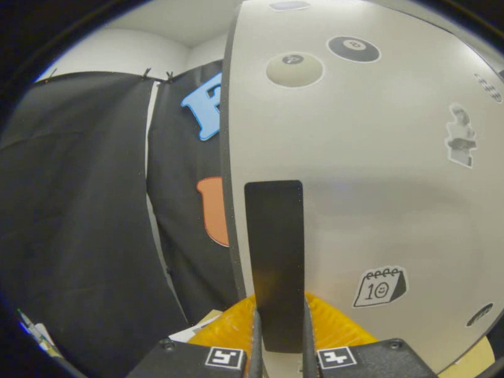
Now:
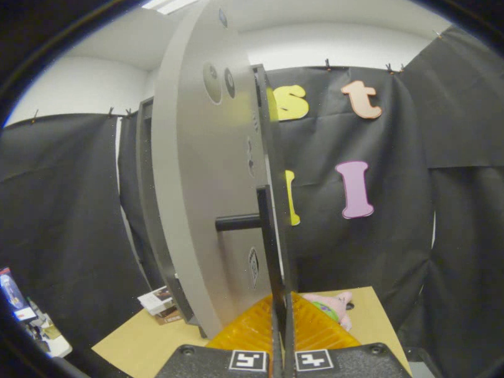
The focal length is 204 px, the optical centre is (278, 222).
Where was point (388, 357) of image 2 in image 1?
on the gripper
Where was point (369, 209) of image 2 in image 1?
hidden
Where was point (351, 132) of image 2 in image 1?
hidden
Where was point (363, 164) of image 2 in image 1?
hidden
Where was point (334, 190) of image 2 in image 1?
hidden
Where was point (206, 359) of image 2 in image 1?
on the gripper
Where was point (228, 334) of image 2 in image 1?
on the gripper
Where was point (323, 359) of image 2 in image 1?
on the gripper
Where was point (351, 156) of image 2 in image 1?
hidden
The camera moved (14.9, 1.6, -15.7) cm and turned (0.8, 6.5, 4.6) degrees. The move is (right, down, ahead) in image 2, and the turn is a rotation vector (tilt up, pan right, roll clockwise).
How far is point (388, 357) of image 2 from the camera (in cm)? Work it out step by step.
Match in image 1: it moves with the camera, so can't triangulate
Estimated depth: about 5.4 cm
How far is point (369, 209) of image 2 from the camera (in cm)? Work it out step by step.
Match in image 1: hidden, so can't triangulate
Estimated depth: about 93.8 cm
